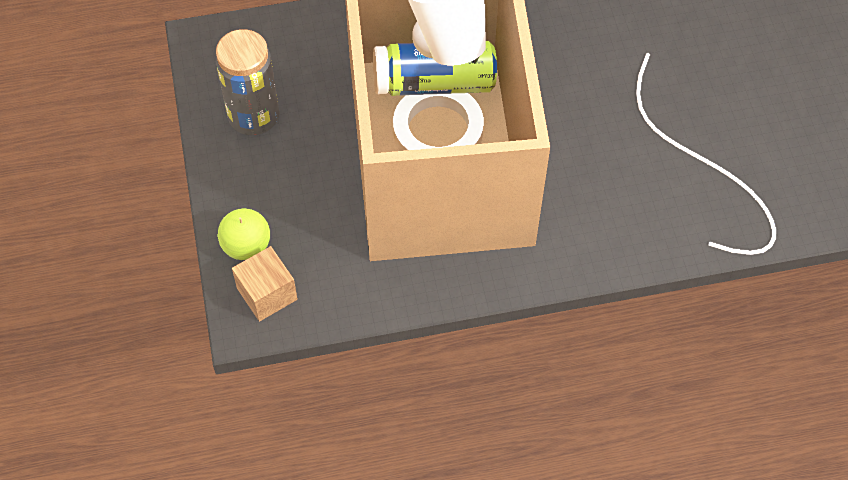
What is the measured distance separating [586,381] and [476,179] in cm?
111.5

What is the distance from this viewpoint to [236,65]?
5.368 feet

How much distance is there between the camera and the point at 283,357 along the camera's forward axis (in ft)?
5.34

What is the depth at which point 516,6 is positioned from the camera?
5.186 feet

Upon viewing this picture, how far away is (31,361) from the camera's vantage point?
2588 millimetres

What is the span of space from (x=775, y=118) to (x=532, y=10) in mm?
347

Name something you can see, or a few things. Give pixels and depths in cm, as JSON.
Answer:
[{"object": "block", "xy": [265, 283], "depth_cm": 160.0}]

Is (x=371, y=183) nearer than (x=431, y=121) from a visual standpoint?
Yes

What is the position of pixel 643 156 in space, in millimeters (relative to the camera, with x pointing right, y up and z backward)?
(274, 104, -1744)

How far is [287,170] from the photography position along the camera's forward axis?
1.73 metres

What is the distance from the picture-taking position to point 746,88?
70.64 inches

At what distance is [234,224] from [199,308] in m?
1.04

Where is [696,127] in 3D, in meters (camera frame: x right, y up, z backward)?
(0.344, 0.142, -1.765)

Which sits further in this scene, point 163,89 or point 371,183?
point 163,89

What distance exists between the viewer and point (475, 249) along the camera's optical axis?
1.68 m

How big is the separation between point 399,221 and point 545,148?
0.669 ft

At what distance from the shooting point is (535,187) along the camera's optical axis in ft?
5.12

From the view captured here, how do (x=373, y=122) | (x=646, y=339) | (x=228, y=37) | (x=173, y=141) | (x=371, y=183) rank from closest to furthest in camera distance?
(x=371, y=183) < (x=228, y=37) < (x=373, y=122) < (x=646, y=339) < (x=173, y=141)
